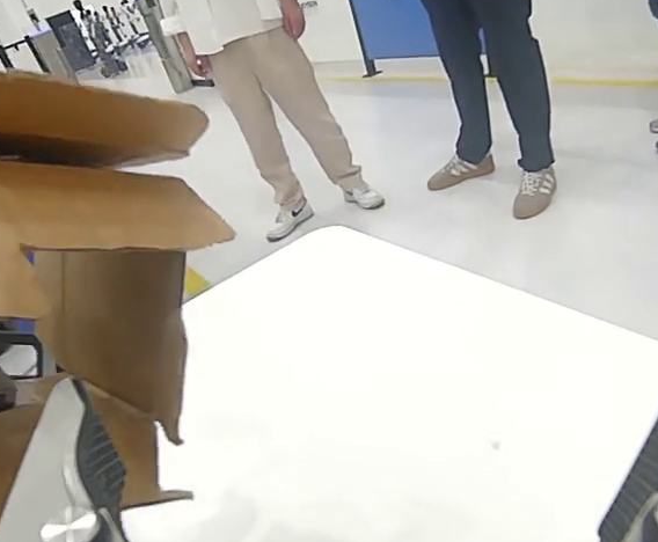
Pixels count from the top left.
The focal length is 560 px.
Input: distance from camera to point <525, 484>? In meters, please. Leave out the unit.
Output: 0.400
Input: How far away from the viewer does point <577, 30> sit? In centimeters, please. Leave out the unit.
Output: 326.0
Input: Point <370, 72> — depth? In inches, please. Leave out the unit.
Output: 198.4
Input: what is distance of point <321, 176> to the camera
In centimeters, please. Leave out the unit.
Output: 322.2
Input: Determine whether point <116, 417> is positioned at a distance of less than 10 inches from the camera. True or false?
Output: true
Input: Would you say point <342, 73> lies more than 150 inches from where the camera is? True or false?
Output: true
